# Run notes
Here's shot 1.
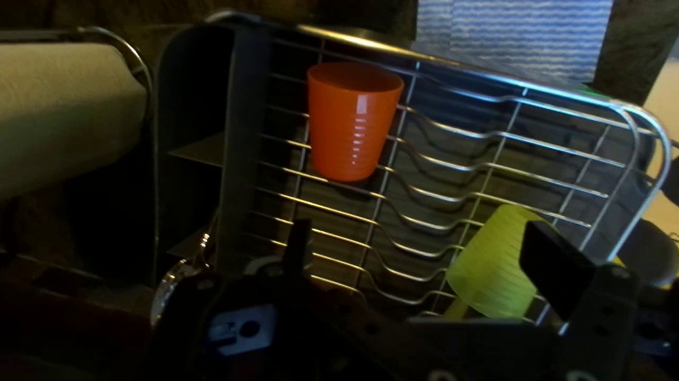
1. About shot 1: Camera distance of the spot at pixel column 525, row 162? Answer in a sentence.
Its depth is about 32.2 cm.
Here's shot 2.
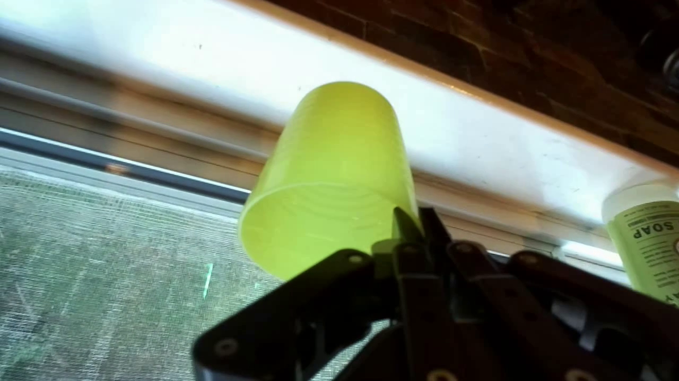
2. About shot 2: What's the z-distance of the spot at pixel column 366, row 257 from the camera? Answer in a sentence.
The camera is 12.1 cm from the spot at pixel column 366, row 257.
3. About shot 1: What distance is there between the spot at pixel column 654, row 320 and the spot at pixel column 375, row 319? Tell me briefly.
About 8.5 cm apart.
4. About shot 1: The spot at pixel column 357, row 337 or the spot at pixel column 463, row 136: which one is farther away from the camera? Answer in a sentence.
The spot at pixel column 463, row 136 is further.
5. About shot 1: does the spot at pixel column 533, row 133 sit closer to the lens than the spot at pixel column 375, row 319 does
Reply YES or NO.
NO.
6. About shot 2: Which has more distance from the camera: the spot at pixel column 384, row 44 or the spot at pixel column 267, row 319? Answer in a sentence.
I think the spot at pixel column 384, row 44.
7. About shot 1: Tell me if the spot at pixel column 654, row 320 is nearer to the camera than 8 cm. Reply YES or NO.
NO.
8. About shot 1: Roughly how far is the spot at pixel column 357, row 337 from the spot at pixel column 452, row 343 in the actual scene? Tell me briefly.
~2.4 cm
